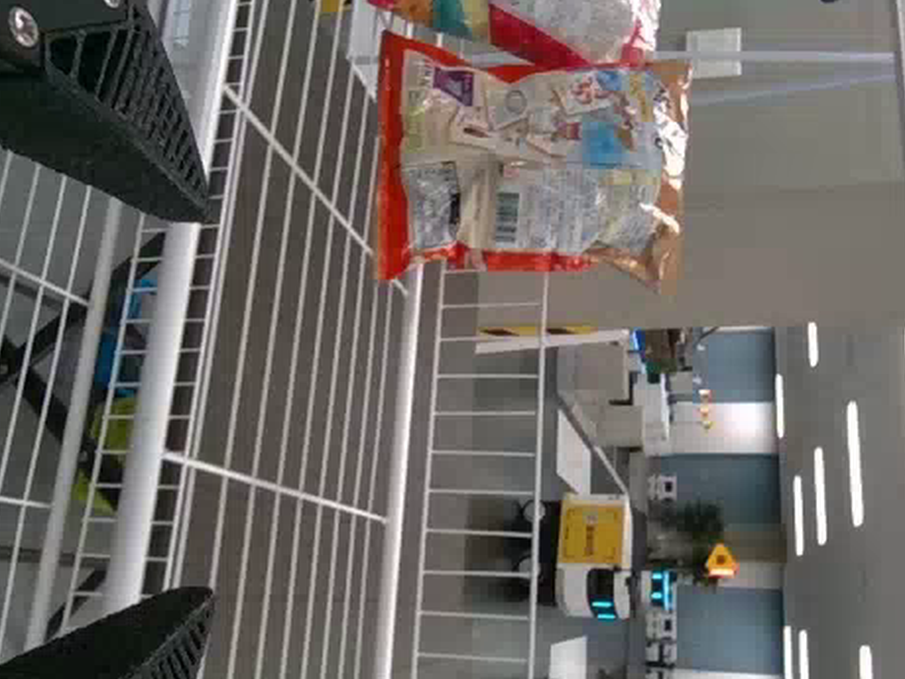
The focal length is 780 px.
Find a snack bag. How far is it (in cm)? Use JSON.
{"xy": [518, 168], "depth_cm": 49.9}
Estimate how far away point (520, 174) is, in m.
0.499
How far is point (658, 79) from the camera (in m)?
0.525
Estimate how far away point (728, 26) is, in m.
1.715
